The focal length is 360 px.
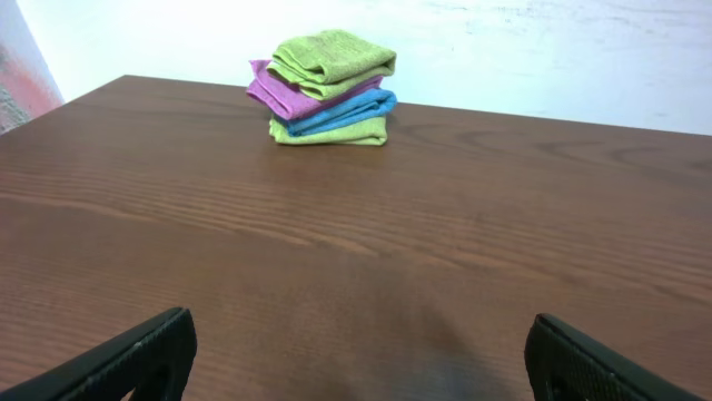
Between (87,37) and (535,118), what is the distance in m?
0.80

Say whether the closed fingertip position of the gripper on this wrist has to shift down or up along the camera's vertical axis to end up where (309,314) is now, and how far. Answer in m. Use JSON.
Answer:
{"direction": "down", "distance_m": 0.053}

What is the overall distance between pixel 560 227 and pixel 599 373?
339mm

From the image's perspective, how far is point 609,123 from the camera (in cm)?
59.8

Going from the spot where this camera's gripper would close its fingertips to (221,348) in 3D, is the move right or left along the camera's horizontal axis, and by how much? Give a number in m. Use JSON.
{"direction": "left", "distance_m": 0.095}

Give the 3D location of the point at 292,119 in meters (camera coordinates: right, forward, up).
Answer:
(-0.081, 0.438, 0.099)

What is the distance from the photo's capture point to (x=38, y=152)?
0.44m

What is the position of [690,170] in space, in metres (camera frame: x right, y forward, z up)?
(0.430, 0.464, 0.039)

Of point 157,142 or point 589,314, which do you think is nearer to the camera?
point 589,314

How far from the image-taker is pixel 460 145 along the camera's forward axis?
49.4 cm

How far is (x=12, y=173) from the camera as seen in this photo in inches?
15.91

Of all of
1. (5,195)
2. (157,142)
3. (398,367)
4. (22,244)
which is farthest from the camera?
(157,142)

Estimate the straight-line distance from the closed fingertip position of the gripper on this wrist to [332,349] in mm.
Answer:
176

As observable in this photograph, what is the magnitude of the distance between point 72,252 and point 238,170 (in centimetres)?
17.5

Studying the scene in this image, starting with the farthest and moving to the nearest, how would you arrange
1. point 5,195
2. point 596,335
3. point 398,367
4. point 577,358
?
point 5,195 > point 596,335 > point 398,367 > point 577,358

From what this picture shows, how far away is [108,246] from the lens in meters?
0.32

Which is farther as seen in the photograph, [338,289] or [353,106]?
[353,106]

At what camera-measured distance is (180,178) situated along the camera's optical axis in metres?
0.41

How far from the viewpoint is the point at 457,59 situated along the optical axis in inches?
23.05

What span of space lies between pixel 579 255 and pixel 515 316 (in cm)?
10.7

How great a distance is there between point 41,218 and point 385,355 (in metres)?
0.35

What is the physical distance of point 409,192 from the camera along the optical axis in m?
0.41

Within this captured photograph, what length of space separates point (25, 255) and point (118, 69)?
505 mm

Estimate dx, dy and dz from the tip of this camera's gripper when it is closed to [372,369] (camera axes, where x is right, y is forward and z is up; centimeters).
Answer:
(1.0, 15.0, -8.0)

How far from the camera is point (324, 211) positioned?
14.70 inches

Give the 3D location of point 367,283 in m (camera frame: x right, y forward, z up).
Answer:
(0.007, 0.302, -0.068)

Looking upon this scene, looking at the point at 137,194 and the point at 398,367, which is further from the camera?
the point at 137,194
